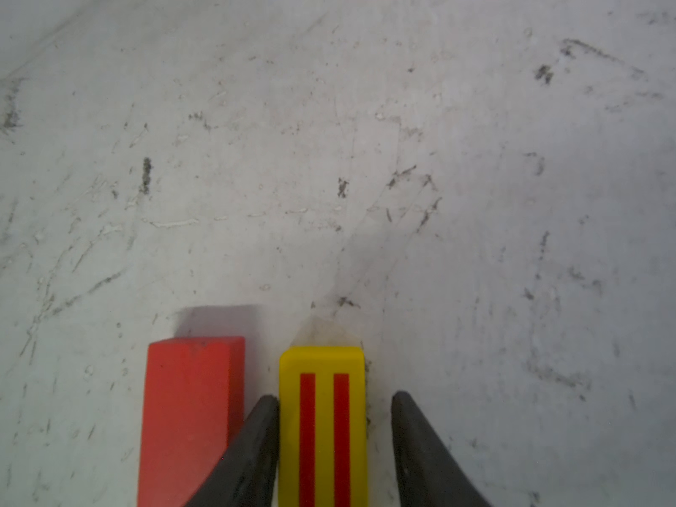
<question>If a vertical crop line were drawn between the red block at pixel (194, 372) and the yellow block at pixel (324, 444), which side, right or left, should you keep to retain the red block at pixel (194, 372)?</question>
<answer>left</answer>
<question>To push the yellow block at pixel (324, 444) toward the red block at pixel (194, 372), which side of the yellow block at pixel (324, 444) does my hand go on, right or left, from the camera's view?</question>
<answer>right</answer>
